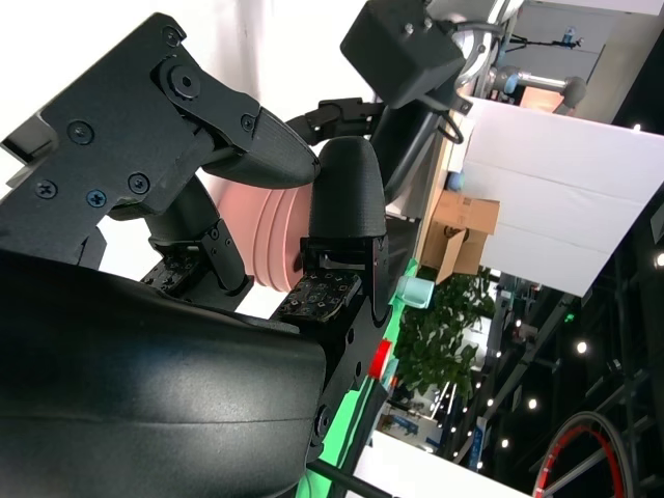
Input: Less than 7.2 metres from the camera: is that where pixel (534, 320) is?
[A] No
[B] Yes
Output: B
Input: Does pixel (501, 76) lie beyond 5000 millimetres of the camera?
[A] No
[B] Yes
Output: A
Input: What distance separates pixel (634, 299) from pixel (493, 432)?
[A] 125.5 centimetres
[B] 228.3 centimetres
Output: B
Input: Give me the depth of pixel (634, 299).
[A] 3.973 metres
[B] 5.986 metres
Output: A
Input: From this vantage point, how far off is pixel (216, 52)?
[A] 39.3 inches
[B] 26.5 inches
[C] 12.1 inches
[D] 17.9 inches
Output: C
